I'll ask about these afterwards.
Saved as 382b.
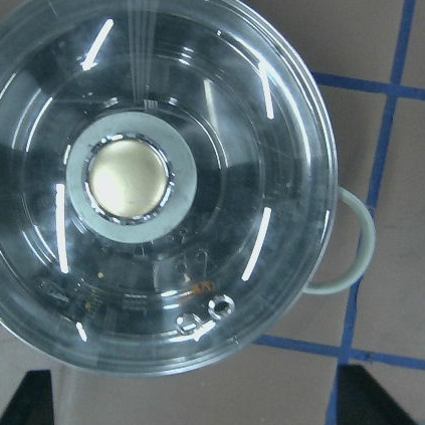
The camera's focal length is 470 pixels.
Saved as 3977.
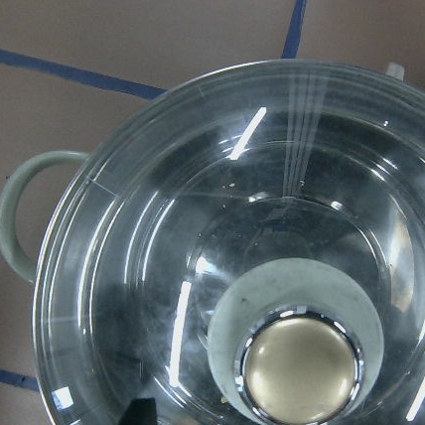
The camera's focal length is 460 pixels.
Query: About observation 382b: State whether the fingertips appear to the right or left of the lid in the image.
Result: right
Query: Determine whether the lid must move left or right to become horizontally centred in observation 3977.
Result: left
